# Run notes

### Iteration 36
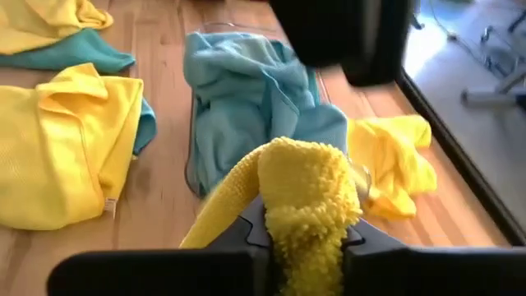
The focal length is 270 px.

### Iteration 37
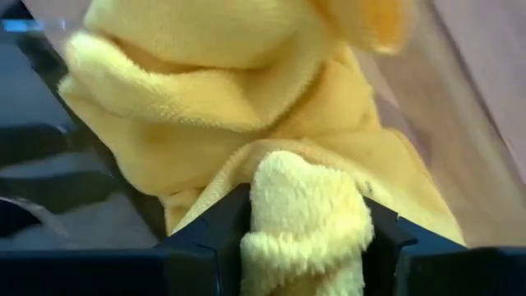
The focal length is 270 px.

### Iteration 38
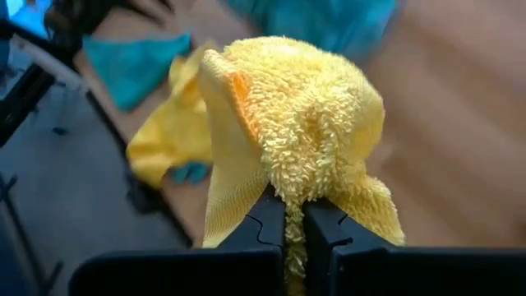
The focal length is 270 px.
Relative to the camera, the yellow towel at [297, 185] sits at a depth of 9cm.
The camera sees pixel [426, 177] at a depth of 34cm.
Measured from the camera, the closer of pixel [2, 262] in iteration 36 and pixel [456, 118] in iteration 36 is pixel [2, 262] in iteration 36.
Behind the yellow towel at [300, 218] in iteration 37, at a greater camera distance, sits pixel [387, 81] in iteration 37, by 9cm.
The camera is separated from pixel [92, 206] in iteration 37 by 21cm.
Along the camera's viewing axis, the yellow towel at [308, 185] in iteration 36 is 8cm out.
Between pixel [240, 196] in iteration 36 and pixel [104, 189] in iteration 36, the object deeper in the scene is pixel [104, 189] in iteration 36.
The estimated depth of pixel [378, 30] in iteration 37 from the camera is 9cm.
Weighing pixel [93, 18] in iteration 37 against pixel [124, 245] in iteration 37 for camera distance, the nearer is pixel [93, 18] in iteration 37.
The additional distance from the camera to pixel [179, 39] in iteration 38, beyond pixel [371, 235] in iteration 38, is 45cm.
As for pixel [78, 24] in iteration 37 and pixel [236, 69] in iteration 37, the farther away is pixel [78, 24] in iteration 37.
